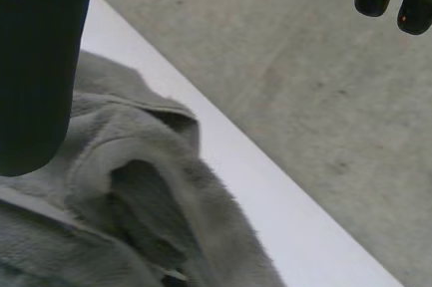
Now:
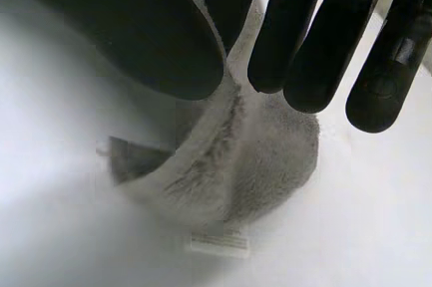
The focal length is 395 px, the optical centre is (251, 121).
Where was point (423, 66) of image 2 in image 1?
[282, 171]
